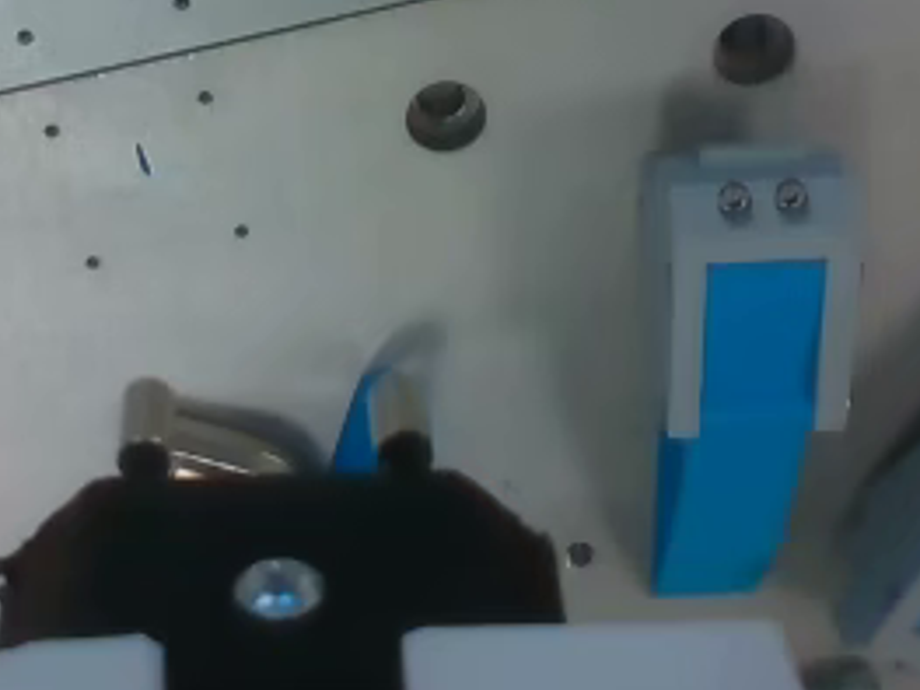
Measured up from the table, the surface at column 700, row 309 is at 1.7 inches.
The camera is 17.0 inches above the table.
